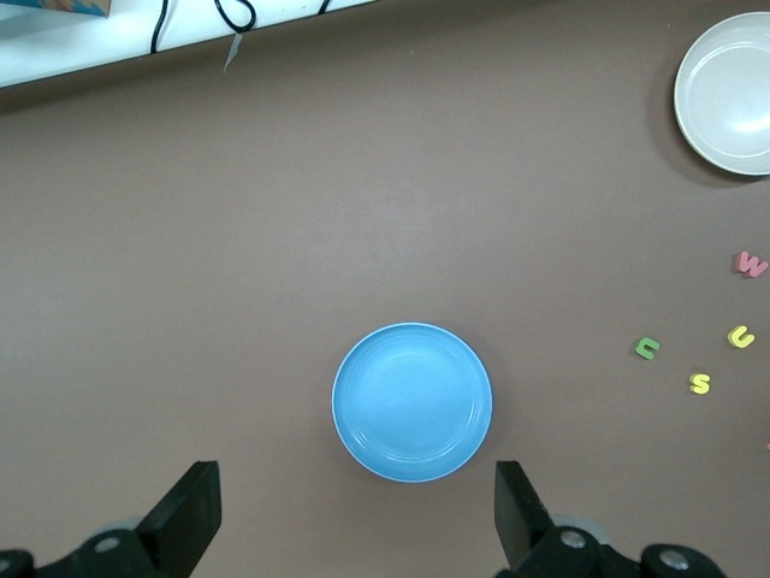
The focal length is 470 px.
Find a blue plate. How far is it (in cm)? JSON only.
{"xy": [413, 390], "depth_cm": 59.1}
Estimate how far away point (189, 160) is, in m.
0.610
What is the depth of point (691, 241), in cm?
58.2
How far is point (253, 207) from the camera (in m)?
0.607
